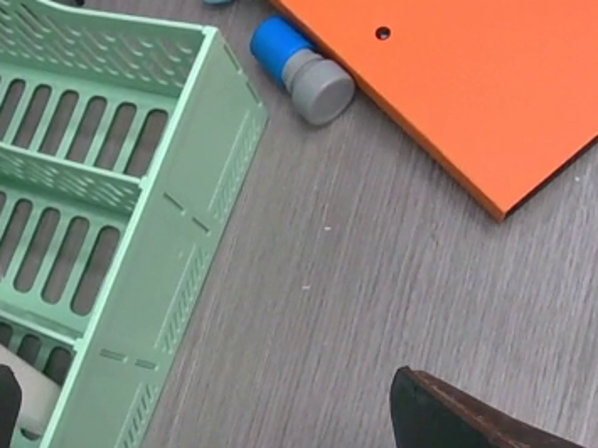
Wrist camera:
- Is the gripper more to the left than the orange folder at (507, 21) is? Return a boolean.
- true
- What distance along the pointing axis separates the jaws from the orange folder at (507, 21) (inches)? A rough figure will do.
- Roughly 9in.
